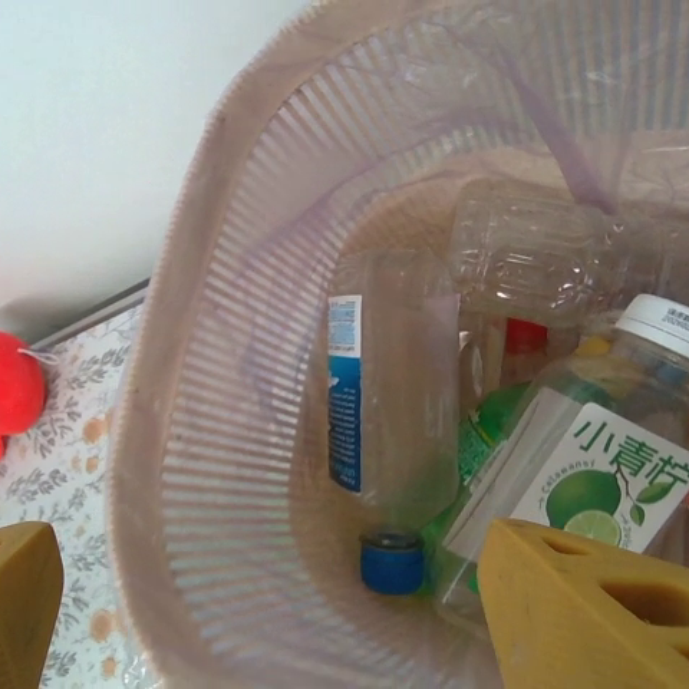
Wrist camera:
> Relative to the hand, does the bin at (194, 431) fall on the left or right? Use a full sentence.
The side of the gripper that the bin at (194, 431) is on is the left.
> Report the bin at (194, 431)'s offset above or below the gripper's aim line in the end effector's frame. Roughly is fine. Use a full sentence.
The gripper's vertical error to the bin at (194, 431), expressed in its own frame, is 5 centimetres down.
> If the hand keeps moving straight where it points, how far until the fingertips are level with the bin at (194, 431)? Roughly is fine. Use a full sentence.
The approach depth from the fingertips to the bin at (194, 431) is about 11 centimetres.
